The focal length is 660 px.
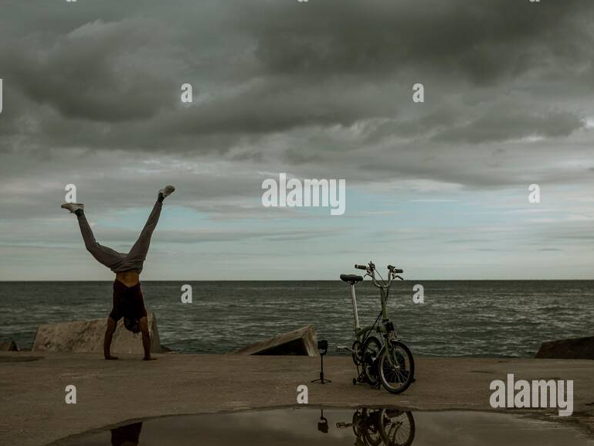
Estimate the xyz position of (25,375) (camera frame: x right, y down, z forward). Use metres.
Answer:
(-4.04, 2.27, 9.87)

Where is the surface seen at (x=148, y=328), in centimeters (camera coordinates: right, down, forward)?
(-260, 185, 1159)

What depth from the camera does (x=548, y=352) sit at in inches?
536

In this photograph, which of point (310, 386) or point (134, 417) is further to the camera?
point (310, 386)

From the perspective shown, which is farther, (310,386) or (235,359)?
(235,359)

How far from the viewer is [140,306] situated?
11872mm

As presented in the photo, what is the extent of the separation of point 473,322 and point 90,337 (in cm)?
3741

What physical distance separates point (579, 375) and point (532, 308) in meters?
62.7

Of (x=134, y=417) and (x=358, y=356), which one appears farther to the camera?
(x=358, y=356)

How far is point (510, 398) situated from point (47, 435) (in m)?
5.09

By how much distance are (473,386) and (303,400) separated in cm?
244

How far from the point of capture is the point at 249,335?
120 feet

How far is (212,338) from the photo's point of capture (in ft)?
111

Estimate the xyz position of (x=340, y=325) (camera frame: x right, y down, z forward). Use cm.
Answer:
(274, 652, 4172)

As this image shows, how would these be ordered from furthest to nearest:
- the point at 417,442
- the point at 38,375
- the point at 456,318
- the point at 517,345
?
1. the point at 456,318
2. the point at 517,345
3. the point at 38,375
4. the point at 417,442

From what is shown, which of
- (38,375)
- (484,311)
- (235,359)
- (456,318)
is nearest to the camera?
(38,375)

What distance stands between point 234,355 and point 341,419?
631cm

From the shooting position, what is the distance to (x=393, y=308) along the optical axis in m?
67.4

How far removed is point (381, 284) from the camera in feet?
29.2

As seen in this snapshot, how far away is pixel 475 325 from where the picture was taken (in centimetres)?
4465

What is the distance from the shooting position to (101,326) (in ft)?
45.6

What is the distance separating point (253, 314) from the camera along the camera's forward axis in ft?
192

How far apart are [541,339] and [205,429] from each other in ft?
110
